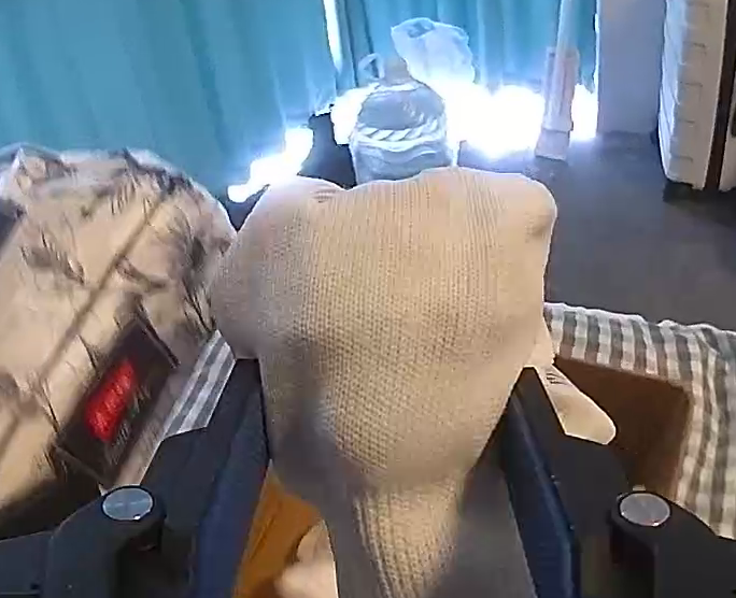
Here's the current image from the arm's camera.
The camera sees the spot at pixel x=100, y=43 at a depth of 1.27 metres.
The distance from the spot at pixel x=565, y=142 to the spot at pixel x=100, y=43 is 1.37 metres.
The spot at pixel x=366, y=109 is at a depth of 1.57 metres.
Of the spot at pixel x=550, y=118 and the spot at pixel x=363, y=122, the more distant from the viewpoint is the spot at pixel x=550, y=118.
